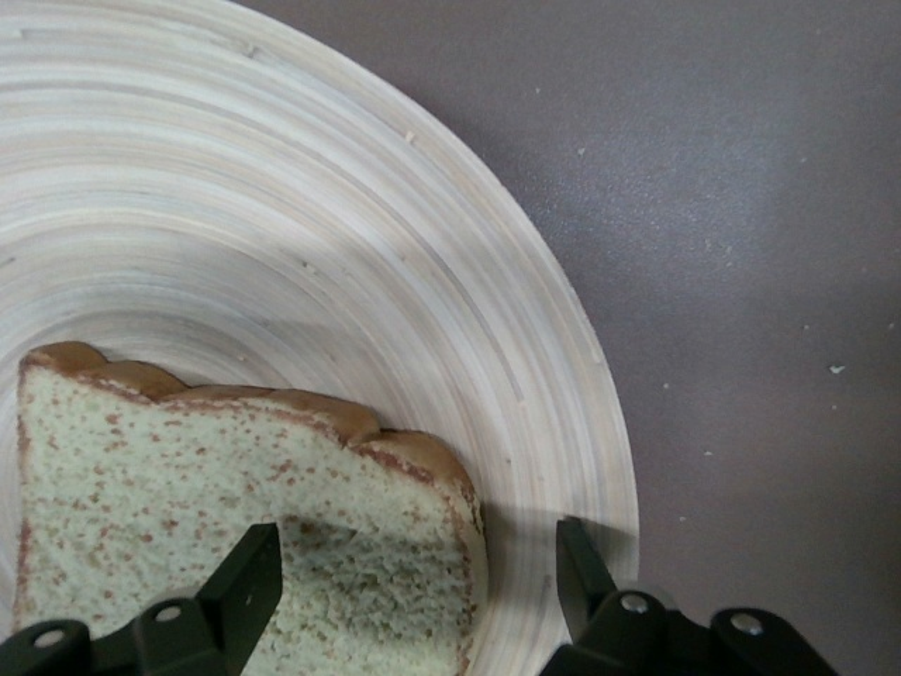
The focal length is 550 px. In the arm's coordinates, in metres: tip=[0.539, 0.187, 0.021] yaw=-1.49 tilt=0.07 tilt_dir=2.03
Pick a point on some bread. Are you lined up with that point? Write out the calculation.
Bread: at (148, 471)
Where the gripper would land: (417, 538)
Gap right in the image ≈ -0.077 m
Gap up in the image ≈ 0.023 m
Image right, in the arm's axes = (cos(yaw), sin(yaw)) = (cos(-1.49), sin(-1.49)) = (0.081, -0.997)
Image up, in the arm's axes = (-sin(yaw), cos(yaw)) = (0.997, 0.081)
Move = gap right · image right + gap up · image up = -0.077 · (0.081, -0.997) + 0.023 · (0.997, 0.081) = (0.017, 0.079) m
Target = tip + move = (0.539, 0.187) + (0.017, 0.079) = (0.556, 0.266) m
Distance to move = √(0.017² + 0.079²) = 0.081 m
Lined up (within 0.02 m)? 0.081 ≥ 0.02, so no
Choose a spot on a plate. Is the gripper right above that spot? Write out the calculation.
Plate: at (232, 210)
Where the gripper would land: (417, 538)
Gap right in the image ≈ -0.049 m
Gap up in the image ≈ 0.097 m
Image right, in the arm's axes = (cos(yaw), sin(yaw)) = (cos(-1.49), sin(-1.49)) = (0.081, -0.997)
Image up, in the arm's axes = (-sin(yaw), cos(yaw)) = (0.997, 0.081)
Move = gap right · image right + gap up · image up = -0.049 · (0.081, -0.997) + 0.097 · (0.997, 0.081) = (0.093, 0.057) m
Target = tip + move = (0.539, 0.187) + (0.093, 0.057) = (0.632, 0.244) m
Distance to move = √(0.093² + 0.057²) = 0.109 m
Lined up (within 0.02 m)? 0.109 ≥ 0.02, so no
